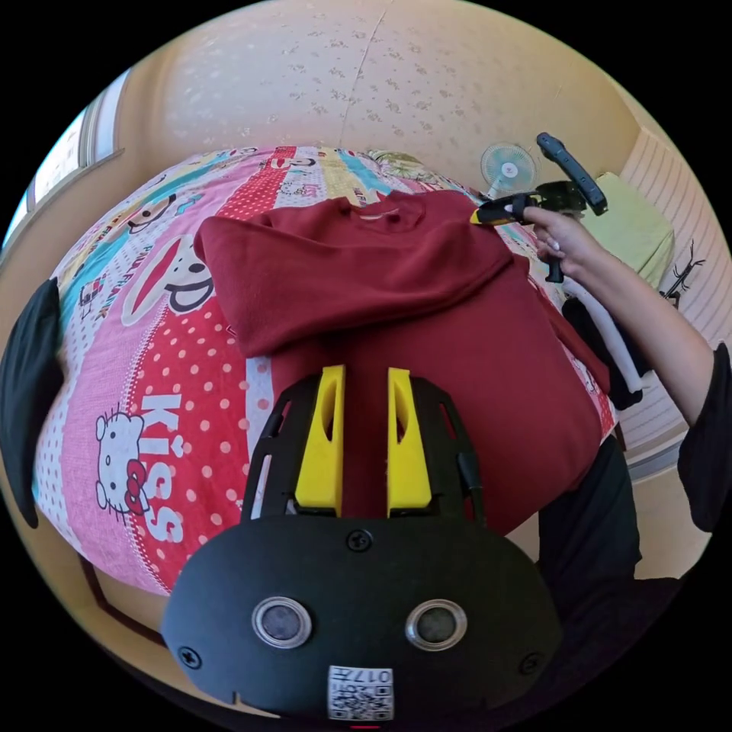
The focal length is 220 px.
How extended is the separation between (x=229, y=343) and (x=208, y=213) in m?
0.375

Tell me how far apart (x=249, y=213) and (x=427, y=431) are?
1.466ft

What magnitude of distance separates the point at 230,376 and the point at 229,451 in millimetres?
60

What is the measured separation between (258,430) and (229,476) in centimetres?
3.9

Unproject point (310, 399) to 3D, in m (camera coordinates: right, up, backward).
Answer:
(-0.027, -0.012, -0.098)

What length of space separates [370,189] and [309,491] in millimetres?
727

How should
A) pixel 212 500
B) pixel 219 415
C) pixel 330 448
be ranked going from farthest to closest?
pixel 219 415
pixel 212 500
pixel 330 448

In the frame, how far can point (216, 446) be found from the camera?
122mm

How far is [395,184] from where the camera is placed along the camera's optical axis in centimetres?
63.4

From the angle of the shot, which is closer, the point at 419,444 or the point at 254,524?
the point at 254,524

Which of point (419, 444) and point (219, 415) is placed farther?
point (219, 415)

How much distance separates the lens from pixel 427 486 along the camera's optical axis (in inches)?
2.57

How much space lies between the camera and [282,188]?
379mm

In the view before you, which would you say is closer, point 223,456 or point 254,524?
point 254,524

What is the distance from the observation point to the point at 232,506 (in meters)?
0.108

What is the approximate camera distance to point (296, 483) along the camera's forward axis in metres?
0.065

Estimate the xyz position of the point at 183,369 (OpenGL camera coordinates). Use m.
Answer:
(-0.156, 0.003, -0.141)

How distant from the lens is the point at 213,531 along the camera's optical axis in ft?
0.314

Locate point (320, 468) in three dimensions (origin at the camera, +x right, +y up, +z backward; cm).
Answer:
(-1.7, -3.4, -7.0)

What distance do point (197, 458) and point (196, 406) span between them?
3.9cm

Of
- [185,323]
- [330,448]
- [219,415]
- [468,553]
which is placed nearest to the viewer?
[468,553]

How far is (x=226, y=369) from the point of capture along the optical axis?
15.4 centimetres

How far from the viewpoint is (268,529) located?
0.046m
